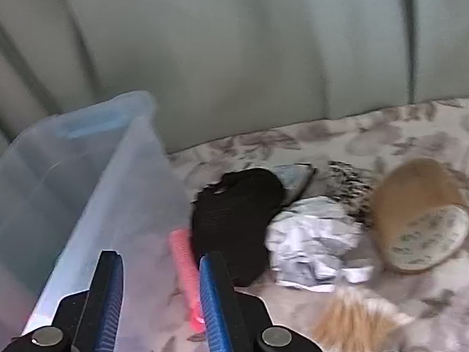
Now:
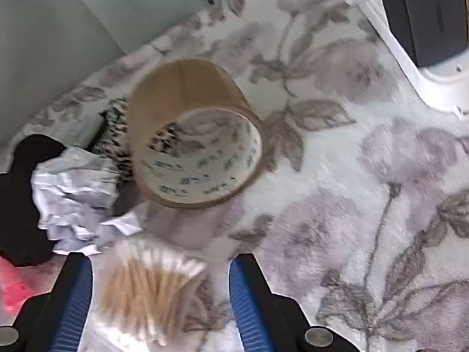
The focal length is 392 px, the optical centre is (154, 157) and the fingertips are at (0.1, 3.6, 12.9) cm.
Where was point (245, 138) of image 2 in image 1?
[444, 229]
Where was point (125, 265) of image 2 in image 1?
[347, 306]
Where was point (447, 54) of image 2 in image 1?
out of view
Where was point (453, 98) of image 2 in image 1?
out of view
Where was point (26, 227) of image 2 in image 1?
[244, 251]
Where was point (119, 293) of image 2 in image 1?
[337, 327]
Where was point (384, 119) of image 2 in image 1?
out of view
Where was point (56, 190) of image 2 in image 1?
[313, 232]
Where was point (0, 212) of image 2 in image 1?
[214, 230]
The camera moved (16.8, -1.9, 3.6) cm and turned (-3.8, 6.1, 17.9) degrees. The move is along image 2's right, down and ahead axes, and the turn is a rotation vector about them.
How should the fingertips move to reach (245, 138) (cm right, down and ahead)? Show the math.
Match in image 1: (444, 229)
Lens distortion: too large to triangulate
Depth ≈ 26.4 cm
Right of the camera = (x - centre x) * depth / focal length = (245 - 154) * 26.4 / 392 = 6.1 cm
Down from the camera = (y - centre y) * depth / focal length = (138 - 157) * 26.4 / 392 = -1.3 cm
Offset = (right, down, depth) - fingertips = (6.1, -1.3, 26.4) - (0.1, 3.6, 12.9) = (6.0, -4.9, 13.5) cm
Is that point where the fingertips would close? no
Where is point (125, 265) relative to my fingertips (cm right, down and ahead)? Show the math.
Match in image 1: (347, 306)
Lens distortion: too large to triangulate
Depth ≈ 25.3 cm
Right of the camera ≈ -2.0 cm
Down from the camera ≈ 7.2 cm
Offset = (right, down, depth) - fingertips = (-2.0, 7.2, 25.3) - (0.1, 3.6, 12.9) = (-2.1, 3.6, 12.4) cm
Is that point where the fingertips would close? no
